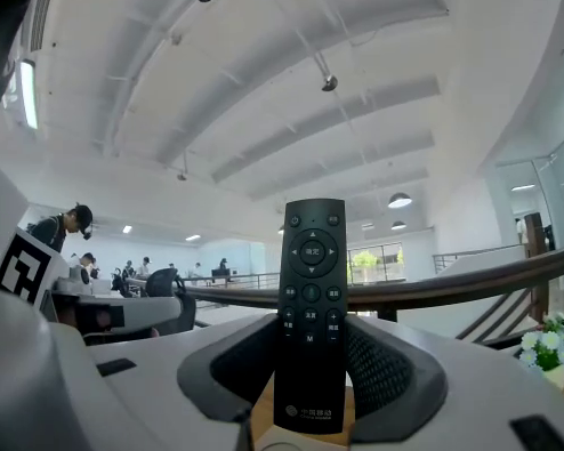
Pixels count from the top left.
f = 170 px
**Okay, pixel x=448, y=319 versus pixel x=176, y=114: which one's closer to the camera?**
pixel x=448, y=319

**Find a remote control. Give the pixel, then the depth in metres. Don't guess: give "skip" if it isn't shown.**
x=313, y=306, 0.08 metres

